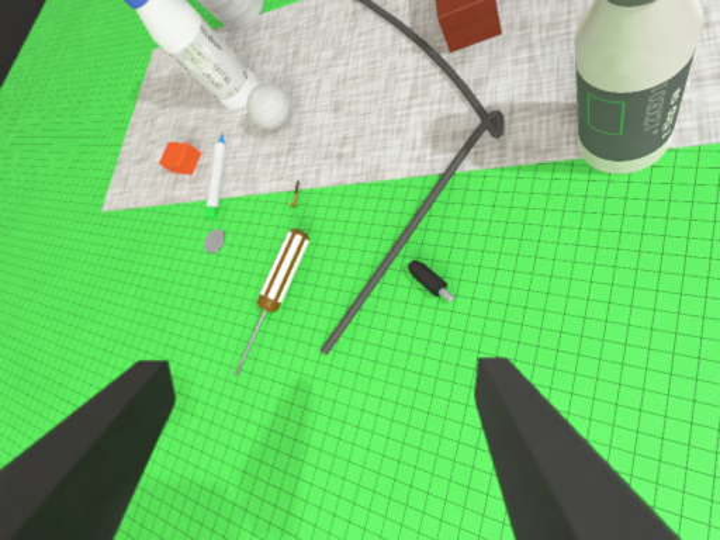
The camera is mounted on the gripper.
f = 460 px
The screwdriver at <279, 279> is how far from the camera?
35.5 cm
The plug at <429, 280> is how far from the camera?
30.6 cm
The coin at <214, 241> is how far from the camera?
42.1 cm
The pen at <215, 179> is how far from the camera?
43.5 cm
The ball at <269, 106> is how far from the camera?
40.0 cm
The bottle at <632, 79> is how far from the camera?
21.1 cm
